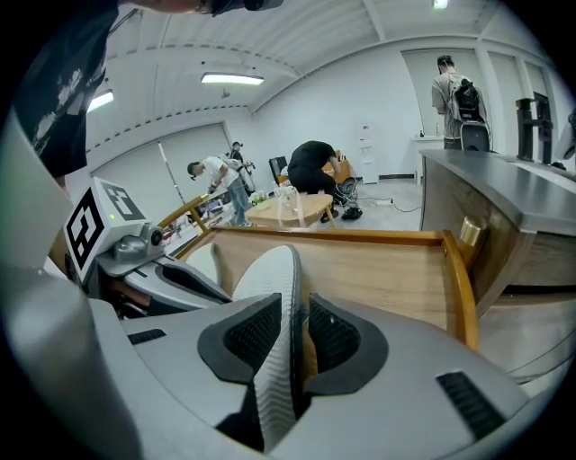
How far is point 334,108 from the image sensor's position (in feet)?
7.28

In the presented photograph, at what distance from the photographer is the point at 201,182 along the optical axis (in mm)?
2944

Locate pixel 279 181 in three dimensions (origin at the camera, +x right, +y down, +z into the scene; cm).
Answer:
(-41.9, -129.3, 351.4)

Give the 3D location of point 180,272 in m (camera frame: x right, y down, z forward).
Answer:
(-0.135, 0.050, 0.129)

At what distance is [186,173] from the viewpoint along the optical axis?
2642mm

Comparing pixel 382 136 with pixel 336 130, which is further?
pixel 336 130

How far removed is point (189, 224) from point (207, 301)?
3441 millimetres

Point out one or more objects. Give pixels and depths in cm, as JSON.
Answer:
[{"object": "wooden table", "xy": [378, 270], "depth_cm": 13.6}]

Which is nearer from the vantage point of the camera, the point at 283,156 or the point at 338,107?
the point at 338,107

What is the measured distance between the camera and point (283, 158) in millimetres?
3656

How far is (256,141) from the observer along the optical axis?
365.7cm

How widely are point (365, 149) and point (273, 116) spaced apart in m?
2.69

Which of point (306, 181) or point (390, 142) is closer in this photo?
point (306, 181)

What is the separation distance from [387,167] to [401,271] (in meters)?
3.09

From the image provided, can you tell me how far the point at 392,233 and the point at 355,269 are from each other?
2.75 inches

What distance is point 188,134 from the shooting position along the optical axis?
7.938 ft

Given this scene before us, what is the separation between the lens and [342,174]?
266.6cm

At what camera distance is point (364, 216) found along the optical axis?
1.50 meters
